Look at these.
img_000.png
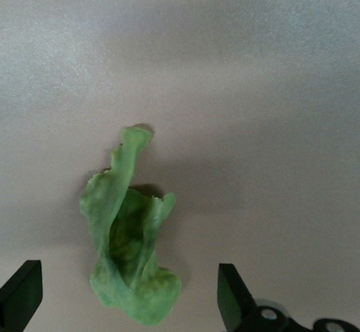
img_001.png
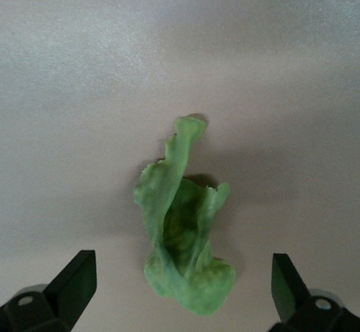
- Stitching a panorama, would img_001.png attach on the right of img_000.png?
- No.
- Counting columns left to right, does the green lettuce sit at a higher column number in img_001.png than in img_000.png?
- Yes.
